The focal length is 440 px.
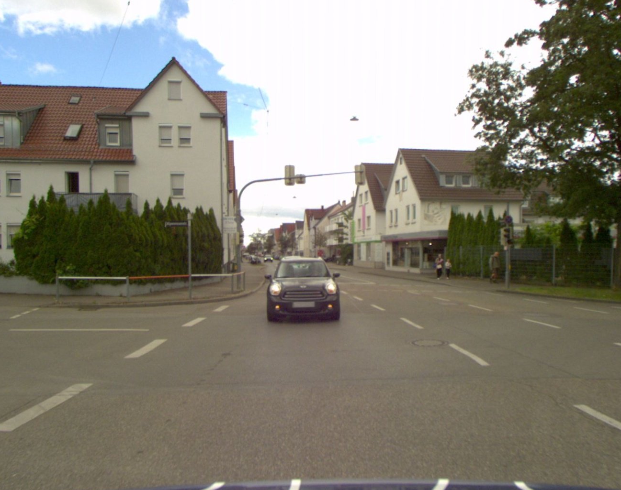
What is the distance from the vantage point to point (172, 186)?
2522cm

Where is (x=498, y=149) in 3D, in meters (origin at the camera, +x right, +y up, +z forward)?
(7.13, 3.61, 17.05)

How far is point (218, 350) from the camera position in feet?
26.1

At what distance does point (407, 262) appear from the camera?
3989 centimetres

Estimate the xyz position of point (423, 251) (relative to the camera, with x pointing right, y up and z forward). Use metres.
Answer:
(9.42, -0.57, 36.80)

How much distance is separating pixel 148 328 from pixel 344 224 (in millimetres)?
62764

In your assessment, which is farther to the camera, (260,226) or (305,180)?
(260,226)

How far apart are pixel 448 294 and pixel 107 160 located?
19.5m

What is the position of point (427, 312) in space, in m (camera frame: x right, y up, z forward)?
(3.33, -1.96, 12.51)

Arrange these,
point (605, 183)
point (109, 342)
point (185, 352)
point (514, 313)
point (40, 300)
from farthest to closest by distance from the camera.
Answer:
point (605, 183)
point (40, 300)
point (514, 313)
point (109, 342)
point (185, 352)

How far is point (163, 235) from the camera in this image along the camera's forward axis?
17.2 meters

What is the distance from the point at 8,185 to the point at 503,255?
28.4 metres

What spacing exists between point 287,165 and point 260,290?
6217 mm

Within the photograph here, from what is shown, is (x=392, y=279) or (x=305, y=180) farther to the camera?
(x=392, y=279)

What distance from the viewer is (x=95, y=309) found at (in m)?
12.9

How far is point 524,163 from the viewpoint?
2148cm

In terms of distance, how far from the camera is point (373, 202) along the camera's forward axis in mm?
50622

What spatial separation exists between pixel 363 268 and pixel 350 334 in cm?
3936

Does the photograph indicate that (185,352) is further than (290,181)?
No

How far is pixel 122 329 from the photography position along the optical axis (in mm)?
10125

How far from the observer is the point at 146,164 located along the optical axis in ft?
82.0

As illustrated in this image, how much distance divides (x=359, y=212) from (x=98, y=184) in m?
36.7

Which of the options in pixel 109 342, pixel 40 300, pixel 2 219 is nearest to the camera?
pixel 109 342
